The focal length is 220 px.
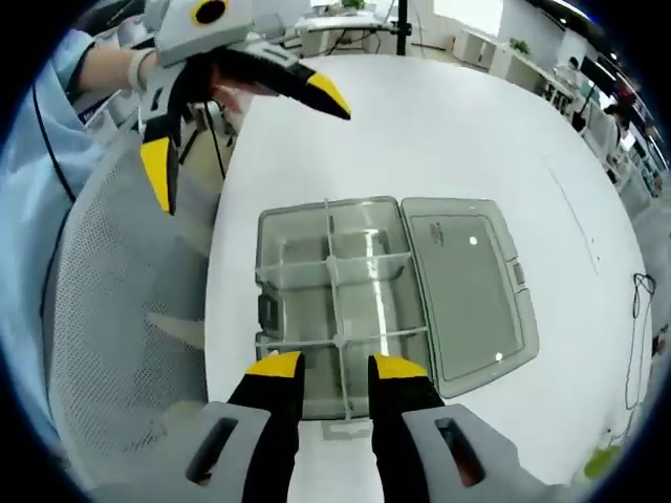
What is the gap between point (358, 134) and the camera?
0.277 meters

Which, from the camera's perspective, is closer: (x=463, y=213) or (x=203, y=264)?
(x=463, y=213)

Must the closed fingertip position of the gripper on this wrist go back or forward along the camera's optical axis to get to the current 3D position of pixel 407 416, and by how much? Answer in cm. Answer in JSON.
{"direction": "back", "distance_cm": 6.9}

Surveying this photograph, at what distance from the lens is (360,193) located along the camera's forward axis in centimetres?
23.5

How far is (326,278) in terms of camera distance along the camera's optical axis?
0.183 metres

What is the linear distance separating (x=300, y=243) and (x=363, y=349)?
0.114m

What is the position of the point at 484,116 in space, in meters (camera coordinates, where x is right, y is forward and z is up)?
(0.301, 0.306, 0.283)

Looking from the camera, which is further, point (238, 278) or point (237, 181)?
point (237, 181)

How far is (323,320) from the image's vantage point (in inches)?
7.25

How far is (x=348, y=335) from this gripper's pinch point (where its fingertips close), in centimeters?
5.0

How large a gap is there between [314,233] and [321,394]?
0.146 metres

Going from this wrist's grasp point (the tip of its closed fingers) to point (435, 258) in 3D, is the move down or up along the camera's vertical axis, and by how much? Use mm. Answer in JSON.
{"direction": "up", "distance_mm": 60}

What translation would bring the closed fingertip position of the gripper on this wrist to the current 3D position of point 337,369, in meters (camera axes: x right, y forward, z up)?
(-0.003, 0.040, -0.031)

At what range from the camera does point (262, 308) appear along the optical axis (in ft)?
0.494

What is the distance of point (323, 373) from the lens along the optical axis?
0.165 m

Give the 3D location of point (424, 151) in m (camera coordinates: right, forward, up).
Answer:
(0.118, 0.259, 0.142)

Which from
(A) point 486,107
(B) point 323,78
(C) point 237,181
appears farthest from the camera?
(A) point 486,107

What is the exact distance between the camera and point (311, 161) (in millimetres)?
260

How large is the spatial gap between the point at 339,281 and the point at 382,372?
108 mm

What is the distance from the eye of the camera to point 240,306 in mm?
194

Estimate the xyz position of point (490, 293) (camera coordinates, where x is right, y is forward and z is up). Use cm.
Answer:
(13.5, 15.9, -3.3)

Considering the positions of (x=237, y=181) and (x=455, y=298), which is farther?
(x=237, y=181)

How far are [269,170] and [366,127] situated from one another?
15.3cm

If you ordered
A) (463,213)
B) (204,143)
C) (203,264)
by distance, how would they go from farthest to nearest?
(204,143) → (203,264) → (463,213)

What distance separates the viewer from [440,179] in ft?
0.781

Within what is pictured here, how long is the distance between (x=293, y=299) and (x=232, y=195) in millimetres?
158

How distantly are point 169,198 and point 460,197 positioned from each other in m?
0.277
